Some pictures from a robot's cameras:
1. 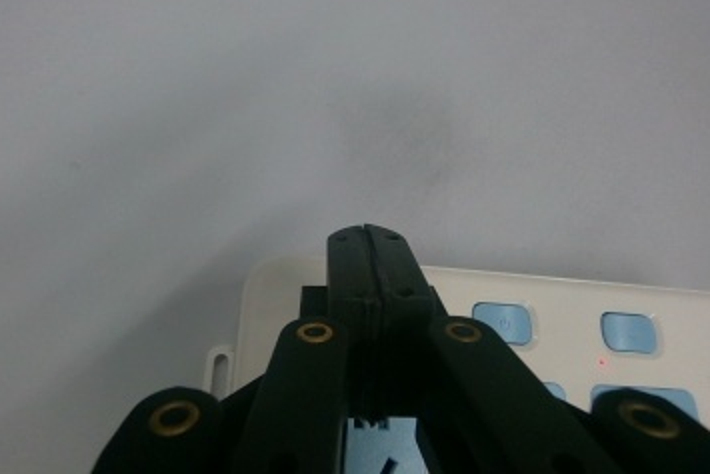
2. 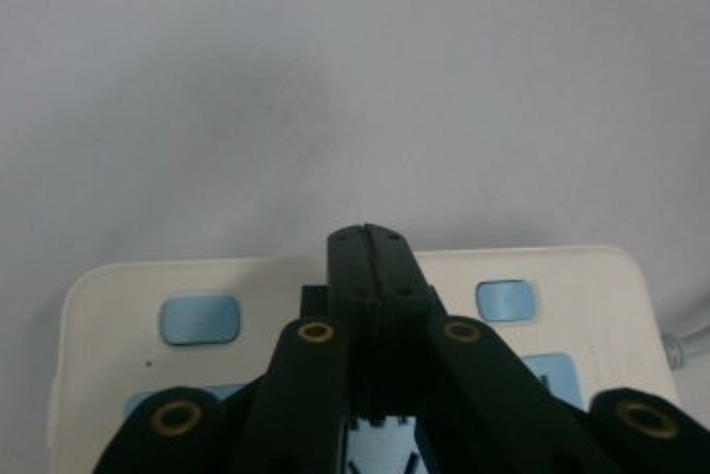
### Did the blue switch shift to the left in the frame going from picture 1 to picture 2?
yes

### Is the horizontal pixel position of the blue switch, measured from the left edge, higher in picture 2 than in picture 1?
no

